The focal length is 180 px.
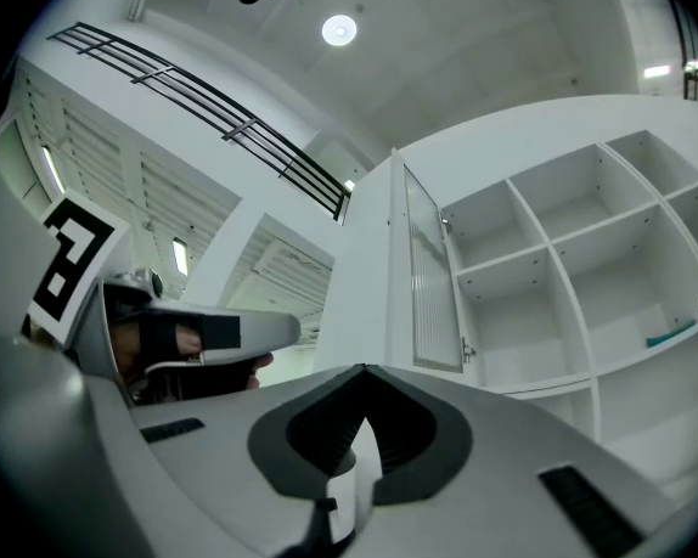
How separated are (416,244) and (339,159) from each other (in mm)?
4328

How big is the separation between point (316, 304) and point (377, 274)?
103.38 inches

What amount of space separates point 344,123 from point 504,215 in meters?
4.090

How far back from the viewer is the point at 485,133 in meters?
0.980

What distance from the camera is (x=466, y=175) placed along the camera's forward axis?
975mm

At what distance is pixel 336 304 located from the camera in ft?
4.811

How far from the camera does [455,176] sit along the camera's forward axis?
1.049m

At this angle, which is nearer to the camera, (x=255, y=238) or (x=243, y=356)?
(x=243, y=356)

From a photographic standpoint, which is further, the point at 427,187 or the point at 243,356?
the point at 427,187

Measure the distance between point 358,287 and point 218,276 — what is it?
968 mm

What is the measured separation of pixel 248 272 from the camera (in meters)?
2.828

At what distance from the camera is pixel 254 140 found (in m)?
1.837

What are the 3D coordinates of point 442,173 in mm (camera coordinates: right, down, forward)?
(695, -809, 1179)

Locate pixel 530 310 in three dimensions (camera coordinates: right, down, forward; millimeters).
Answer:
(607, 109, 449)

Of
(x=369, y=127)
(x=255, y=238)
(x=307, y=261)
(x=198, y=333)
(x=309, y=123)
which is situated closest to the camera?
(x=198, y=333)

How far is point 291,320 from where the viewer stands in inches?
5.32

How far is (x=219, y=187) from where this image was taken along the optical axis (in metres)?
1.274

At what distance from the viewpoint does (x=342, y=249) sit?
186.5cm

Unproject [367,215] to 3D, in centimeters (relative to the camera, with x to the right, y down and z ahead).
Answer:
(18.5, -63.8, 178.6)

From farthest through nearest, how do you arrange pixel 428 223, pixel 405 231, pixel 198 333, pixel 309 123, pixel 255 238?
pixel 309 123, pixel 255 238, pixel 428 223, pixel 405 231, pixel 198 333

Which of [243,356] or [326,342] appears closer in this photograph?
[243,356]

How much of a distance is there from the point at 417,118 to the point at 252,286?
204.11 inches

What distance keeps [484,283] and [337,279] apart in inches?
49.85
